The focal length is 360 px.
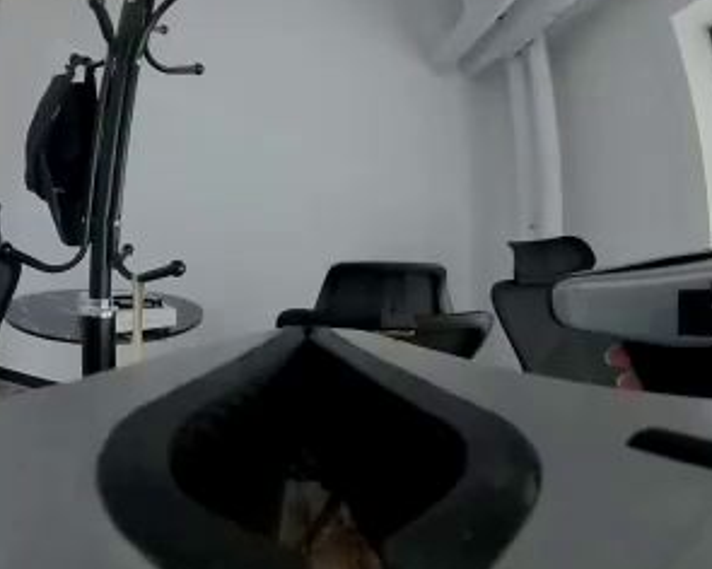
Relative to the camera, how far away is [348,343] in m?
0.110

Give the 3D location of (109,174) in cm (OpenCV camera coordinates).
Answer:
(-33.7, -13.0, 41.6)

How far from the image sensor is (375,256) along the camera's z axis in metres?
1.950

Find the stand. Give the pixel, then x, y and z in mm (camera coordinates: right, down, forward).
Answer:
(109,138), at (-341, -181, 405)

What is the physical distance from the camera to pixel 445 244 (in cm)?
201.2

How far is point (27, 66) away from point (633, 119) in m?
3.223

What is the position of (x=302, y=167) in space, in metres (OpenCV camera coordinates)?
(-0.271, -0.596, 1.807)

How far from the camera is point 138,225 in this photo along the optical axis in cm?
174.0

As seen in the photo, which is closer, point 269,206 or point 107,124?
point 107,124

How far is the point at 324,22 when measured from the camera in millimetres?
1678

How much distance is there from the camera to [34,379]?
1805 mm

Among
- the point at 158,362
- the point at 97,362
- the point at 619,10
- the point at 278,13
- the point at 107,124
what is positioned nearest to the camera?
the point at 158,362

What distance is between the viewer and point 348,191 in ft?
6.122

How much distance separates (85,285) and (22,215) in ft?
1.882

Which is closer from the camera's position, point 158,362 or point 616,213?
point 158,362

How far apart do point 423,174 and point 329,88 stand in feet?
2.317

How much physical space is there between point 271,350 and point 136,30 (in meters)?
0.543

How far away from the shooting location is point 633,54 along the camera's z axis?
3.618 ft

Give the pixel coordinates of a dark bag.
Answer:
(59, 153)
